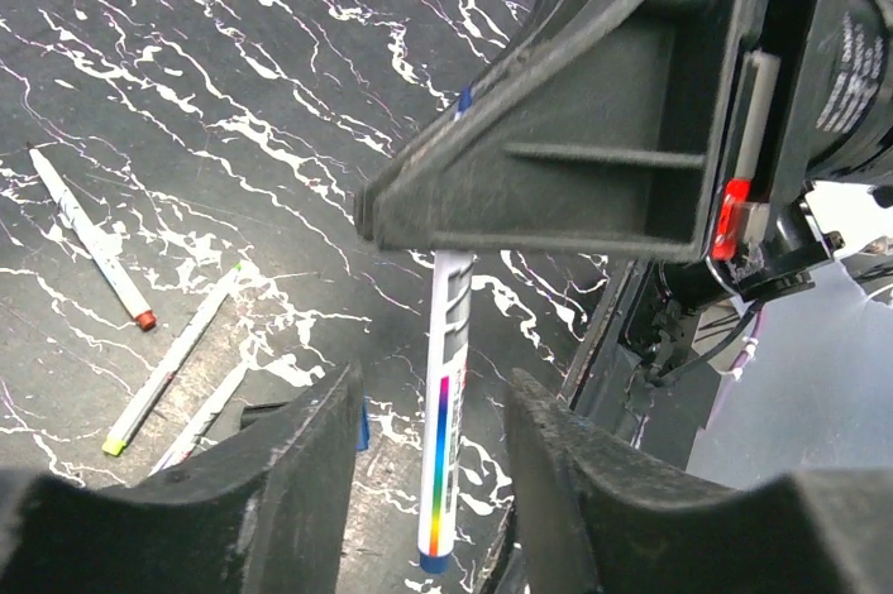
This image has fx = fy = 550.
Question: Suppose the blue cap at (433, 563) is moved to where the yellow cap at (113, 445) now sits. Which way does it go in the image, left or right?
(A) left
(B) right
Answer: A

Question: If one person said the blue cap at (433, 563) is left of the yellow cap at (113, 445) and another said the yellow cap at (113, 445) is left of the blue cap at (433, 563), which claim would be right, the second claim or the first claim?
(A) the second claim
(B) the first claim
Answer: A

